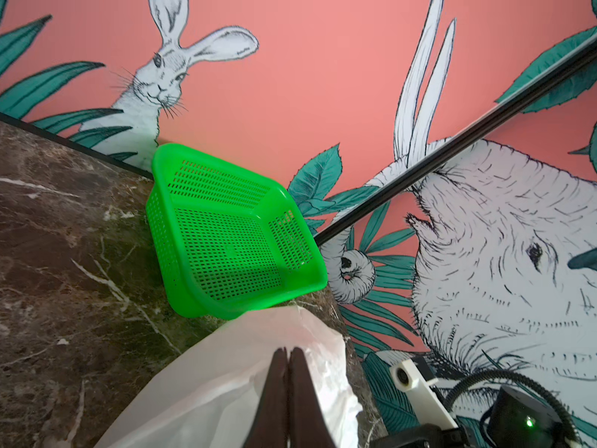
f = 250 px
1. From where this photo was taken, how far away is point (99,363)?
25.2 centimeters
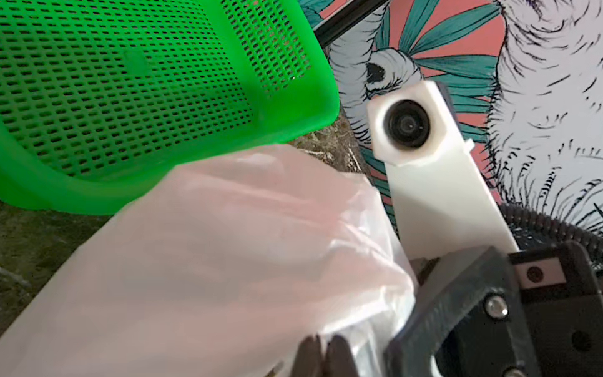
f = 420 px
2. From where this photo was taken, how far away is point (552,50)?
60.0 centimeters
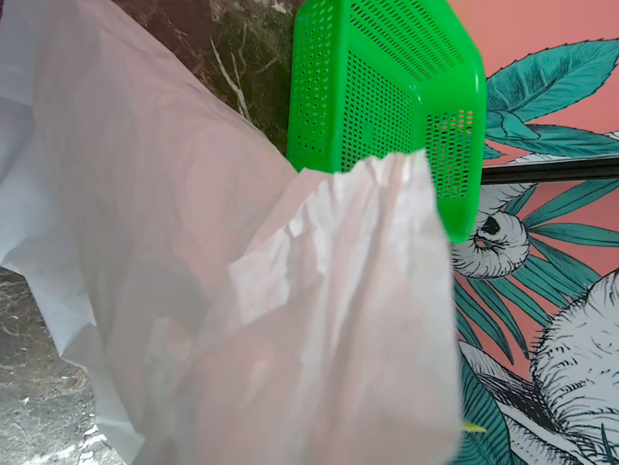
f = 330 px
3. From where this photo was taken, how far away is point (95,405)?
22.5 centimeters
